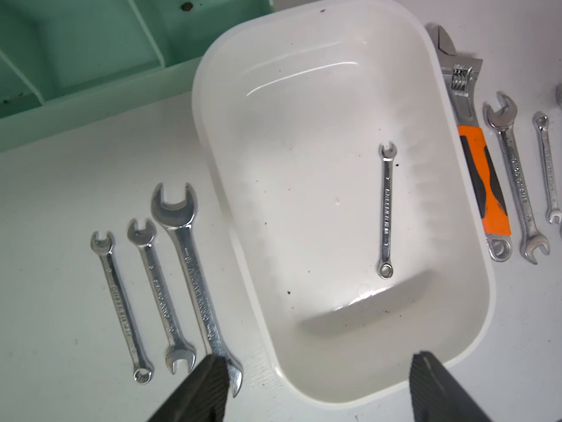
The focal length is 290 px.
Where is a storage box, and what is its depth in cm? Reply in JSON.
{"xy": [301, 71], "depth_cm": 24.9}
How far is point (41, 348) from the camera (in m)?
0.234
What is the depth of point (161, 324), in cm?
24.4
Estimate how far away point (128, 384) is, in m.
0.242
